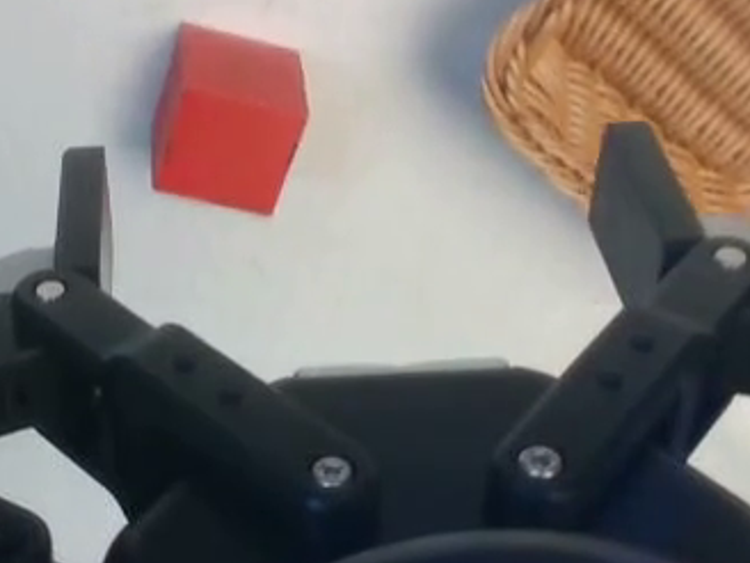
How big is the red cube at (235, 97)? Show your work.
Physical span ≈ 6.6 cm
Edges: (209, 200), (251, 39)
Apparent span = sqrt((251 - 209)^2 + (200 - 39)^2) = 166 px
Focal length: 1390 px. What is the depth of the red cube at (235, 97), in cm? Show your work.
Depth = focal length * physical span / apparent span = 1390 * 6.6 / 166 = 55.3 cm
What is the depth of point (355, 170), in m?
0.594
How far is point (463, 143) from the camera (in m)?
0.585
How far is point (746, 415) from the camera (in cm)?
68.5
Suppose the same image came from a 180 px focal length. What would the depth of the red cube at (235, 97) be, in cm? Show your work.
Depth = focal length * physical span / apparent span = 180 * 6.6 / 166 = 7.2 cm
